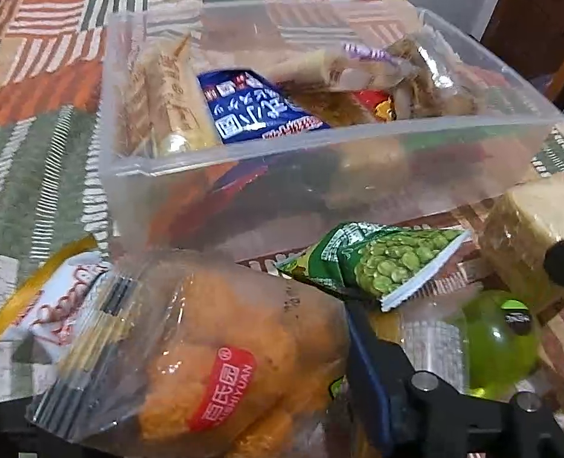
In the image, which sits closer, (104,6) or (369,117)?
(369,117)

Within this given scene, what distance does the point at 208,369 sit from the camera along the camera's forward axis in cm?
8.2

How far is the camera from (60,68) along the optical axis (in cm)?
34.8

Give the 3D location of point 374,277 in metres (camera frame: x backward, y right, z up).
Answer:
(-0.127, 0.033, -0.017)

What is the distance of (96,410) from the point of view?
6.0 cm

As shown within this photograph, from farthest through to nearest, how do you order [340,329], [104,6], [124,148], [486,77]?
[104,6] → [486,77] → [124,148] → [340,329]

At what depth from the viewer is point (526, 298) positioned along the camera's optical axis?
0.475 feet

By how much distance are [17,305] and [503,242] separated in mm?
214

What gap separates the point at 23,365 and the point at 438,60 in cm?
27.7

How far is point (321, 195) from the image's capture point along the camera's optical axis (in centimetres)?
15.3

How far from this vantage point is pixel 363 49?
0.17m

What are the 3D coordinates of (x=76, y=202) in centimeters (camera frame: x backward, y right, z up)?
(-19.2, -11.9, 1.5)

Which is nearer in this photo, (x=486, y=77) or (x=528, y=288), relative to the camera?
(x=528, y=288)

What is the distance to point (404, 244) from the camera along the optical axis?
0.14 metres

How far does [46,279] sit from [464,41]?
1.003 ft

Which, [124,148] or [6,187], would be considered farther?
[6,187]

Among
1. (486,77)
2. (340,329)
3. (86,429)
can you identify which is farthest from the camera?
(486,77)

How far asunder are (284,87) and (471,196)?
131mm

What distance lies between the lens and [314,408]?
10.8 centimetres

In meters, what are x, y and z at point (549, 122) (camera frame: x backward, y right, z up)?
(-0.172, 0.161, 0.061)

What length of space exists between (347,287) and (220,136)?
0.277ft

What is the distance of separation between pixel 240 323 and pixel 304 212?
0.248ft

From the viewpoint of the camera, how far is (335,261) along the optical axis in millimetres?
150
